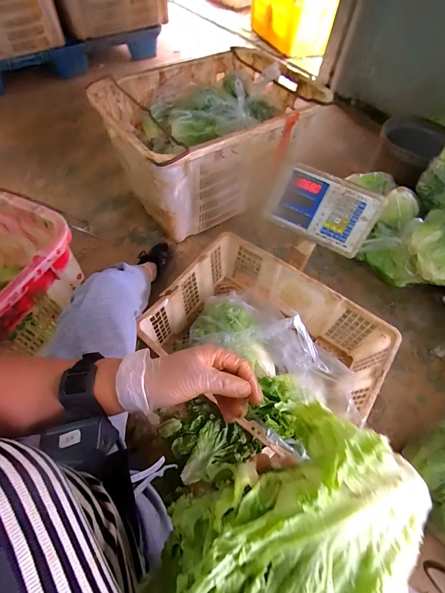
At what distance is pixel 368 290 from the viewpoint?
96.6 centimetres

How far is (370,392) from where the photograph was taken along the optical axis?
0.555 m

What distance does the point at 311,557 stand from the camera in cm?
20.1

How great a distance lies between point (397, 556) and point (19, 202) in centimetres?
81.1

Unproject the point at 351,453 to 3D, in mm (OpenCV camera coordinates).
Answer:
(97, 119, 215)

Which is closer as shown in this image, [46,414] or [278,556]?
[278,556]

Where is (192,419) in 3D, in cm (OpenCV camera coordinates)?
(-7.6, 31.6, 72.9)

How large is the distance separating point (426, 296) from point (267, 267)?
2.147ft

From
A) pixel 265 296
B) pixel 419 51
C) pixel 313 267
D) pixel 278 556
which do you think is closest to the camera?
pixel 278 556

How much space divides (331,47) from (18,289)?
6.547 feet

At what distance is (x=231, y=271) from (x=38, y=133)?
39.51 inches

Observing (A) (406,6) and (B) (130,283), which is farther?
(A) (406,6)

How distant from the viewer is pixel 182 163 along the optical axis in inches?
29.51

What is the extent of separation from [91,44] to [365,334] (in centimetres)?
198.4

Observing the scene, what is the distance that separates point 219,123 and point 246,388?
0.889 meters

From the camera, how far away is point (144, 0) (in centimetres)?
151.9

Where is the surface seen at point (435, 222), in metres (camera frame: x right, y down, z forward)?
(0.650, -0.225, 0.871)

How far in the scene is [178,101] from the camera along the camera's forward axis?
3.242ft

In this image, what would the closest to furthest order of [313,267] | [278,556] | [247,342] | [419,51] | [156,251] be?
[278,556] < [247,342] < [156,251] < [313,267] < [419,51]

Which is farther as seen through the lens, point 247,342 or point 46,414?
point 247,342

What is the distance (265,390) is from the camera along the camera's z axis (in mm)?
533

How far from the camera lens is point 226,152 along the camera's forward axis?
0.822 meters

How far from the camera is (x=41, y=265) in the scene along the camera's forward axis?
535mm
